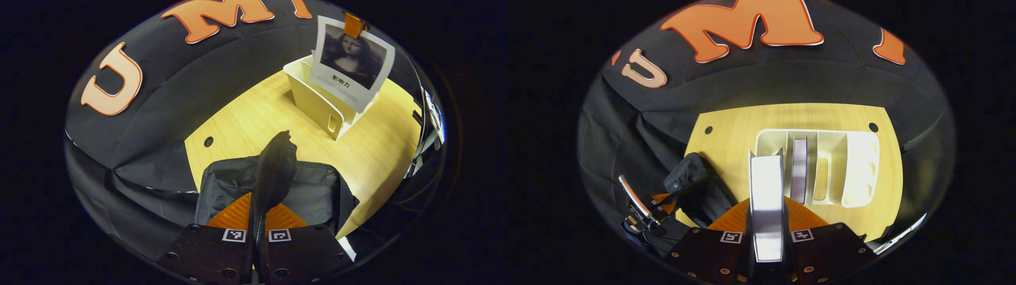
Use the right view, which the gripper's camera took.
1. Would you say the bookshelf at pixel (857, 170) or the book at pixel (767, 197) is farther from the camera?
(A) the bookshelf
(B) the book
(A) the bookshelf
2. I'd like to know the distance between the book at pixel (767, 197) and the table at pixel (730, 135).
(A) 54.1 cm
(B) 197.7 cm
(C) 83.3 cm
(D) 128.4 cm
(A) 54.1 cm
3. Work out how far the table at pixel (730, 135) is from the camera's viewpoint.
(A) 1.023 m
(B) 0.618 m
(B) 0.618 m
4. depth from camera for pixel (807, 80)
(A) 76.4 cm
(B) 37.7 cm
(B) 37.7 cm
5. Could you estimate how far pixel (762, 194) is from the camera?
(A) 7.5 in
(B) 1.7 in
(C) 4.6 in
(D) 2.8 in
(C) 4.6 in
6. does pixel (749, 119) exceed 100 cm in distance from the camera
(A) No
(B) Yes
(A) No
